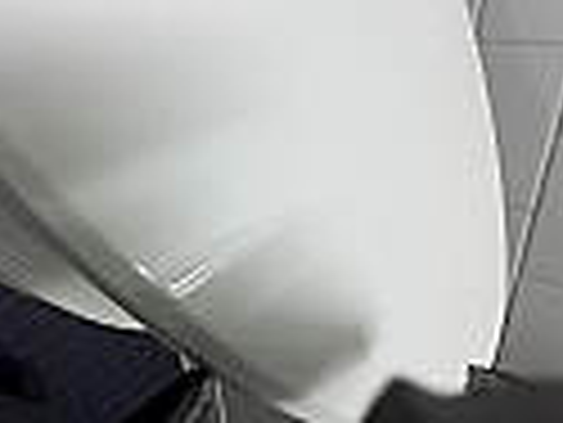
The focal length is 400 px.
The estimated depth of pixel (69, 389) from the camera is 77.7 cm.
The camera is separated from pixel (155, 348) by 97.0 cm.
In this image, the depth of pixel (560, 218) is roughly 47.0 cm.
The distance from the camera to pixel (2, 384) is 63.3 cm.
Pixel (551, 38) lies at roughly 41.2 cm from the camera.
Relative to the camera, pixel (150, 375) sits at a depth of 97.4 cm.
